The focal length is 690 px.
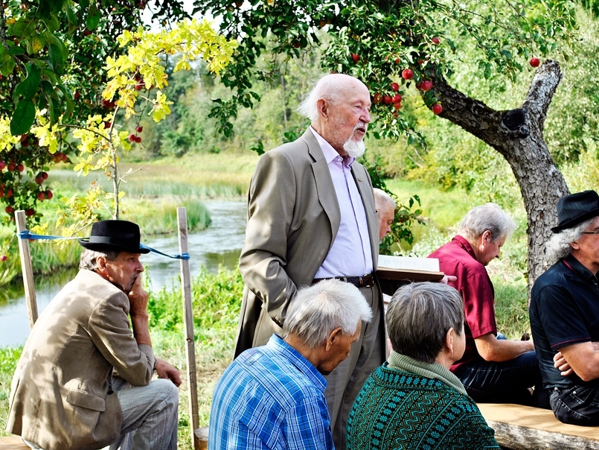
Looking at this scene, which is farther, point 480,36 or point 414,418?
point 480,36

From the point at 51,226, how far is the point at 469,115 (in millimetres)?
11907

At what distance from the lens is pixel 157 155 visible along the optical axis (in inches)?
1371

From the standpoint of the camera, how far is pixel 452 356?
192 cm

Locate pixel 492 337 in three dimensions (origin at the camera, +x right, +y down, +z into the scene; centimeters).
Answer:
(85, 49, 303)

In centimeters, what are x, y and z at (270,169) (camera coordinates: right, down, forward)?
(-11, -21, 263)

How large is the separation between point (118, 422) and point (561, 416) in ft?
5.84

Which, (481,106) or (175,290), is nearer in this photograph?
(481,106)

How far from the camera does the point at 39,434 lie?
2623 mm

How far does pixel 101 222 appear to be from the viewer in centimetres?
281

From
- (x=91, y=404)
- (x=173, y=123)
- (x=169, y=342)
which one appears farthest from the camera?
(x=173, y=123)

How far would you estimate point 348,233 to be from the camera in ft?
8.95

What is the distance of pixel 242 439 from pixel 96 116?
96.3 inches

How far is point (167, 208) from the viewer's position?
58.4 ft

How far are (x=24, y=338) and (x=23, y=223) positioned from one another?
6102mm

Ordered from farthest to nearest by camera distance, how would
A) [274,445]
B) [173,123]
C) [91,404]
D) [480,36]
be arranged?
1. [173,123]
2. [480,36]
3. [91,404]
4. [274,445]

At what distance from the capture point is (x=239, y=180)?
25.7 metres

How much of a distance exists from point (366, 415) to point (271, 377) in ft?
0.92

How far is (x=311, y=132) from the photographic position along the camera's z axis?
2.78 m

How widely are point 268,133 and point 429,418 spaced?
26639mm

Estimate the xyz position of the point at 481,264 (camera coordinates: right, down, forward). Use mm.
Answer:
(846, 185, 3184)

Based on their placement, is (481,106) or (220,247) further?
(220,247)

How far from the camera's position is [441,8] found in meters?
4.74
